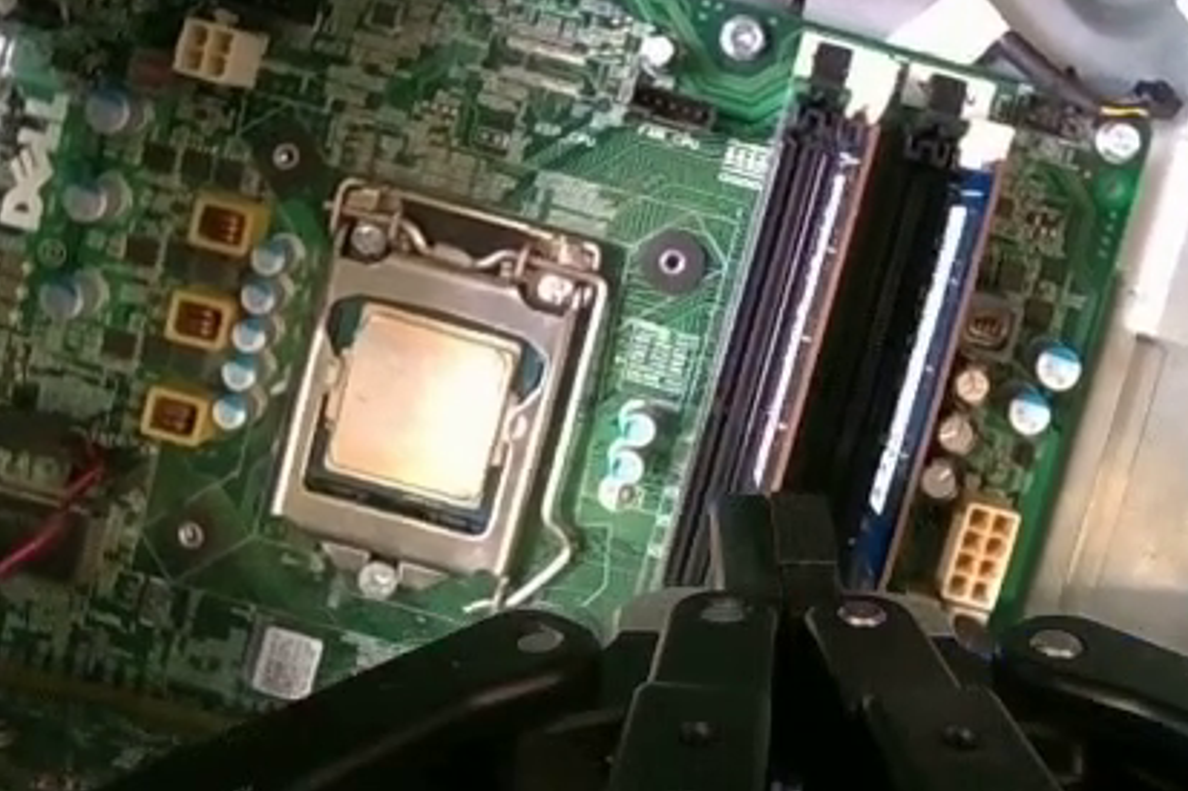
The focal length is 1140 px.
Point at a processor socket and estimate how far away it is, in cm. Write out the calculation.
Location: (453, 352)
Endpoints: (394, 560), (481, 214)
Span in pixels = sqrt((481 - 394)^2 + (560 - 214)^2) = 357 px
True span: about 6.7 cm
Depth = focal length * true span / span in pixels = 1140 * 6.7 / 357 = 21.4 cm
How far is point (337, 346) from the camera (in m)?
0.211
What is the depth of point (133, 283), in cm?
21.3
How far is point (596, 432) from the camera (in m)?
0.215
